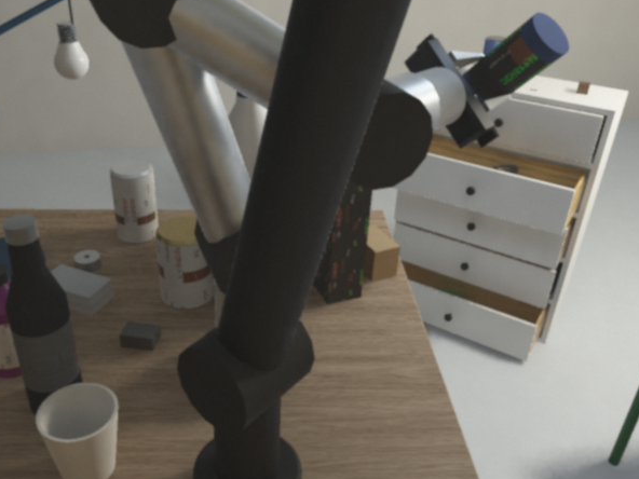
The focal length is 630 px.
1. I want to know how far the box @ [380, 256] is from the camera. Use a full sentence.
From the viewpoint of this photo, the box @ [380, 256] is 91.1 cm away.
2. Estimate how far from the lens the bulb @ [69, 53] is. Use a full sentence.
Relative to the camera, the bulb @ [69, 53] sits at a depth of 84.1 cm.
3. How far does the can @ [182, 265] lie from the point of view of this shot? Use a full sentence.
Looking through the camera, the can @ [182, 265] is about 80.5 cm away.
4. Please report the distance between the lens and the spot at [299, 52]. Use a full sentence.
The distance between the camera and the spot at [299, 52] comes out to 32.8 cm.
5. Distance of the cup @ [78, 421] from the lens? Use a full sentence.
The z-distance from the camera to the cup @ [78, 421] is 62.1 cm.
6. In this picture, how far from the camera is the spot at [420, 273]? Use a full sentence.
Looking through the camera, the spot at [420, 273] is about 244.3 cm away.
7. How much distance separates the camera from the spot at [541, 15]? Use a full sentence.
The range from the camera to the spot at [541, 15] is 63.9 cm.
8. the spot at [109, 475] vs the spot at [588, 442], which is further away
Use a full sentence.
Comparing how far the spot at [109, 475] and the spot at [588, 442] are from the camera, the farther is the spot at [588, 442].
